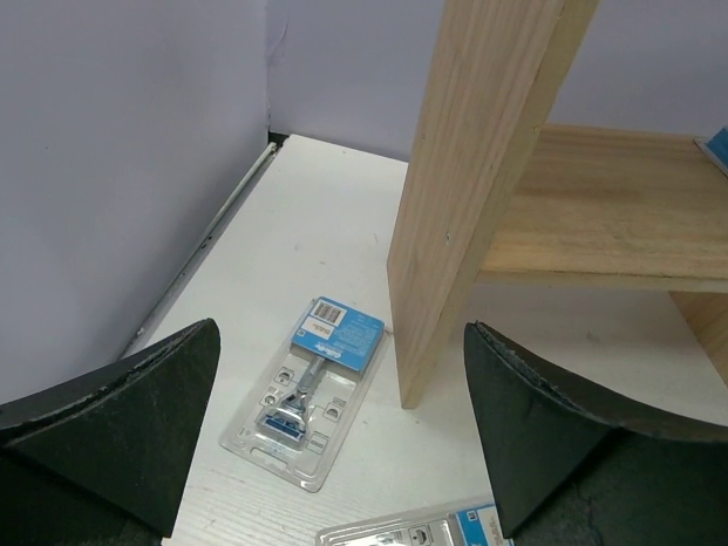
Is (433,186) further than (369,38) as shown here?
No

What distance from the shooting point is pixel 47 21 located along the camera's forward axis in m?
0.308

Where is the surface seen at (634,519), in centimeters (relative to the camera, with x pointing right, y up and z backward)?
(3.7, -3.3, -6.2)

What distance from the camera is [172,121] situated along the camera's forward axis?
487mm

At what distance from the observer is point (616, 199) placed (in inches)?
14.88

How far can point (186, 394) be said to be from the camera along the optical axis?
12.0 centimetres

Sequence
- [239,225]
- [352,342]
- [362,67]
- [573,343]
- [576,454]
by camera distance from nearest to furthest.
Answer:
[576,454], [352,342], [573,343], [239,225], [362,67]

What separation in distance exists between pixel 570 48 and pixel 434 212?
0.178m

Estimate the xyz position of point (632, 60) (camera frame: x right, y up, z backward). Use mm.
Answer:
(329, 261, -564)

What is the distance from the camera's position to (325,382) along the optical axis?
0.472 m

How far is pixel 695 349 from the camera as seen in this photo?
562mm

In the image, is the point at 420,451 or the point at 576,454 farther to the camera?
the point at 420,451

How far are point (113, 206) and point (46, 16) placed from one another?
0.549 feet

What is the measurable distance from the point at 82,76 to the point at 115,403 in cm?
36.2

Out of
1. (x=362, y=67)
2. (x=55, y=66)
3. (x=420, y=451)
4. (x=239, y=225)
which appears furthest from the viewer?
(x=362, y=67)

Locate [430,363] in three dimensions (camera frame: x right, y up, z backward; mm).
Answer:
(58, -80, -405)

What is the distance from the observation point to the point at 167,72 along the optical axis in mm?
454

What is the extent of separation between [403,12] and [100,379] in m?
0.621

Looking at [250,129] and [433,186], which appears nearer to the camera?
[433,186]

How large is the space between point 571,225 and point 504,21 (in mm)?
163

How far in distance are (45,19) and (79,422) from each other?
0.347 meters

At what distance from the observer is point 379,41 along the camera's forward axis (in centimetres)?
62.6

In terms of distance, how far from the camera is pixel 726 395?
52.2cm
